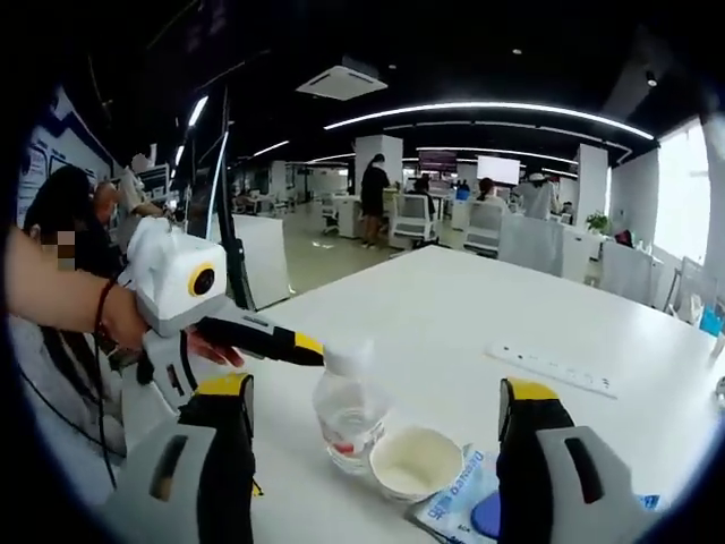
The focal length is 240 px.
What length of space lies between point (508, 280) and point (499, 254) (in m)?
0.797

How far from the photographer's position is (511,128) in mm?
3806

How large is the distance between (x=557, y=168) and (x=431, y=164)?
3.690 m

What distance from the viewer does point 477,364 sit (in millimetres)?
356

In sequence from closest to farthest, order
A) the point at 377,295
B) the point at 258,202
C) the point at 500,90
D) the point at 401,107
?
the point at 377,295
the point at 500,90
the point at 401,107
the point at 258,202

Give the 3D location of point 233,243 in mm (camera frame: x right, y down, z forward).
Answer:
(-347, -81, 521)

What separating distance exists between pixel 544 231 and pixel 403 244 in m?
2.404

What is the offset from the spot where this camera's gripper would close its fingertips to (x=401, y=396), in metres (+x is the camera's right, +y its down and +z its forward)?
(0.029, 0.114, 0.177)

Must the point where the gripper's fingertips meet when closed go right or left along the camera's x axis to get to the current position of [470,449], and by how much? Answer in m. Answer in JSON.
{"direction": "right", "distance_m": 0.096}

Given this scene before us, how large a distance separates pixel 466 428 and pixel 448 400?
55 mm

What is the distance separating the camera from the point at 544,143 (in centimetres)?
381.4

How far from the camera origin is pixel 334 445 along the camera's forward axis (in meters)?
0.161

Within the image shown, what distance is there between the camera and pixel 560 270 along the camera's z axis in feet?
3.763

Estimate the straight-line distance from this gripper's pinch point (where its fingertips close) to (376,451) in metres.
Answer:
0.092

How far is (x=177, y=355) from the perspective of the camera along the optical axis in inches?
4.83

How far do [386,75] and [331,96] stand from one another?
904mm

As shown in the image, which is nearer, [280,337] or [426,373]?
[280,337]

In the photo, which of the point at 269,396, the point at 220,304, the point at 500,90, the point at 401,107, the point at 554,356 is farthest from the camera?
the point at 401,107

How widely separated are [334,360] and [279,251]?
1.956 meters

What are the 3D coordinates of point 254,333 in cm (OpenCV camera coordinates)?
(-10.6, 5.2, 19.0)

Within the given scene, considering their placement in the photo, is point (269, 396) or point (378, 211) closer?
point (269, 396)

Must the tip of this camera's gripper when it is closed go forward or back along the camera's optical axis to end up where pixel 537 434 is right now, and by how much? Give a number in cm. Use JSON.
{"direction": "back", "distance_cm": 7.5}

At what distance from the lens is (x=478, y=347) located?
39.7 cm

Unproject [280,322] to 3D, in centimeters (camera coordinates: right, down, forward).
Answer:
(-19.7, 10.0, 47.4)

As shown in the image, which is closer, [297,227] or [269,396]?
[269,396]

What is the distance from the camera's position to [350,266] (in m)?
2.972

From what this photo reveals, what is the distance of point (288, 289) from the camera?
209.3 centimetres
